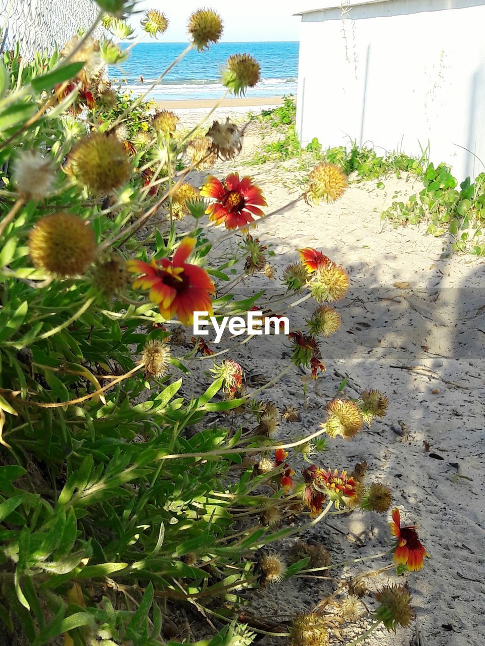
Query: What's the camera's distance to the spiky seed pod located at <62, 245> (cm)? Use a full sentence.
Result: In this image, the depth of the spiky seed pod located at <62, 245> is roughly 44.2 cm.
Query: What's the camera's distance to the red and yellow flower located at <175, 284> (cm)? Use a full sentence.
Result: In this image, the depth of the red and yellow flower located at <175, 284> is roughly 51.4 cm.
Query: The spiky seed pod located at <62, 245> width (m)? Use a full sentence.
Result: Side to side, the width of the spiky seed pod located at <62, 245> is about 0.027 m.
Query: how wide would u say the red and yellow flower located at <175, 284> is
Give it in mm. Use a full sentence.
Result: The true width of the red and yellow flower located at <175, 284> is 48 mm.
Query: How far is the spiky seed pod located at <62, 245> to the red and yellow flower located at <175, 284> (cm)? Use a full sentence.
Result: The estimated distance from the red and yellow flower located at <175, 284> to the spiky seed pod located at <62, 245> is 8.6 cm.
